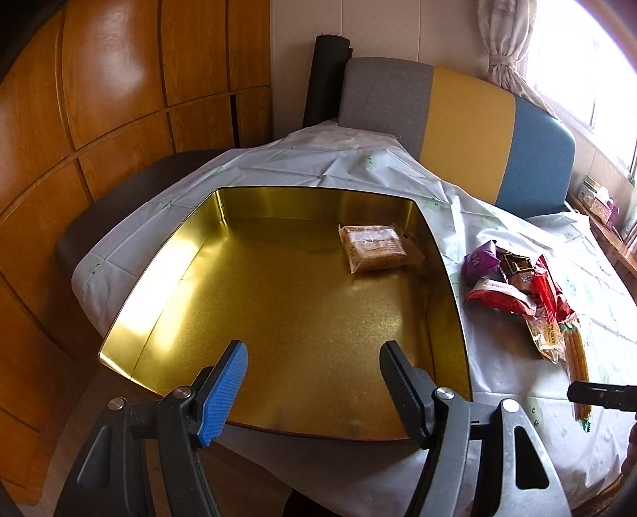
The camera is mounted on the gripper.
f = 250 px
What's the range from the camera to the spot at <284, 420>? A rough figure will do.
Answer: Depth: 15 cm.
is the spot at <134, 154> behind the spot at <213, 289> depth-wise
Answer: yes
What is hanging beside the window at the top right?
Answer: It is a light-coloured curtain that has been gathered and tied back.
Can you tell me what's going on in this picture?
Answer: Dark gripper jaws reach toward a cloth-covered table holding a shiny gold tray with one wrapped snack inside and a pile of other packaged snacks beside it, with cushioned seating and a bright window behind.
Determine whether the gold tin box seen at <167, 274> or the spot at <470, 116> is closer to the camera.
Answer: The gold tin box seen at <167, 274>, by the look of it.
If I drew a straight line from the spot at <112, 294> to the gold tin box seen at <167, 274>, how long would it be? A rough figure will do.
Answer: I get 11 cm.
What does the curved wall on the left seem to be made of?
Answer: It seems to be made of polished brown wood panels.
